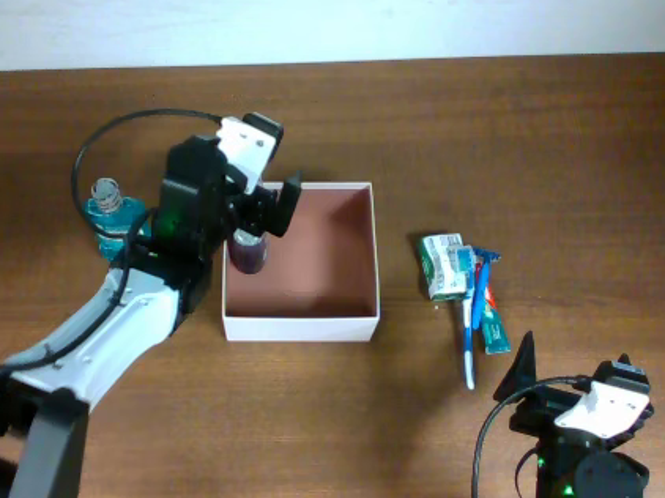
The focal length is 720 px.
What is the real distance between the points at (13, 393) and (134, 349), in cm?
11.7
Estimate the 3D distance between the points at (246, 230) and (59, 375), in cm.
35.6
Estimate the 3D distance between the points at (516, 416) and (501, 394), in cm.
2.7
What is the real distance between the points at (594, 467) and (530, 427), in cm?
13.6
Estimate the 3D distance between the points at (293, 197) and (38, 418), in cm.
40.9
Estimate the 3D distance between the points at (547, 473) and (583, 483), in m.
0.099
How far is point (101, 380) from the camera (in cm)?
52.4
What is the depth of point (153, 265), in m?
0.642
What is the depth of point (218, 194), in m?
0.667
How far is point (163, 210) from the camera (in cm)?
65.5
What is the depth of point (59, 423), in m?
0.449
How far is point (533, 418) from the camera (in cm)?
71.7
